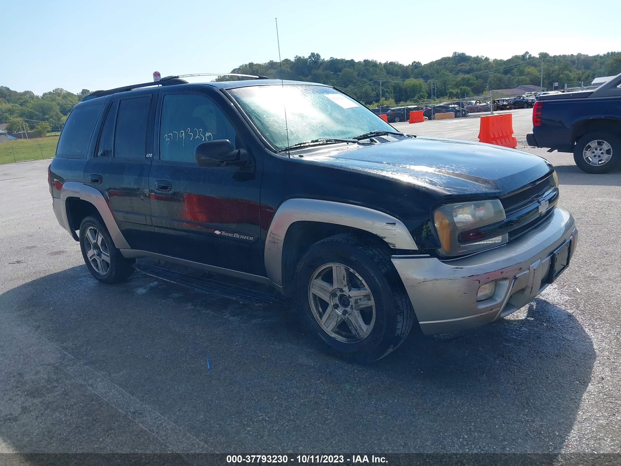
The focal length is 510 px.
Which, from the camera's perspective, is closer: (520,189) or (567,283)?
(520,189)

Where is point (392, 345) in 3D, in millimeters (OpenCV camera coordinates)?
(504, 692, 3102)

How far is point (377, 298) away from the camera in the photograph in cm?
303

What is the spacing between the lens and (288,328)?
393 centimetres

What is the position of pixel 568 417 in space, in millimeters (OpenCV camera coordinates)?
(1331, 953, 2611)

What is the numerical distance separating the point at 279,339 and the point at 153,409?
107 cm

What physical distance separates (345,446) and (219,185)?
2105mm

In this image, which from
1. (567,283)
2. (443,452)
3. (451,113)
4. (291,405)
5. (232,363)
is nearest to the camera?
(443,452)

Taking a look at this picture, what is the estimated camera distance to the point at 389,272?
3.01 metres

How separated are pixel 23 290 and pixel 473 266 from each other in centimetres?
477

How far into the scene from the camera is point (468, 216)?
288 centimetres

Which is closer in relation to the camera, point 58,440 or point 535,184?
point 58,440

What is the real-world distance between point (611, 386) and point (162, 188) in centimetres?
348

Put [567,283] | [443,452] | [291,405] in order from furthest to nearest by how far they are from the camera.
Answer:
[567,283] > [291,405] > [443,452]

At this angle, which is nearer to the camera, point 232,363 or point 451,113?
point 232,363

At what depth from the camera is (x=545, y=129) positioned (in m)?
9.30

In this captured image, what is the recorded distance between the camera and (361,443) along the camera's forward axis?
2523mm

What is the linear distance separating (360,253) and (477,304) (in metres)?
0.72

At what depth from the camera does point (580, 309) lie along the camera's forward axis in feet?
12.7

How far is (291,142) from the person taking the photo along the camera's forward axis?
3.73m

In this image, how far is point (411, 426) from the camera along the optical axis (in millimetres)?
2633

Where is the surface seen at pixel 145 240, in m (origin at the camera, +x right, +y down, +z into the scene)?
(-1.52, 0.07, 4.66)

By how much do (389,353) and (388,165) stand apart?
4.07 ft
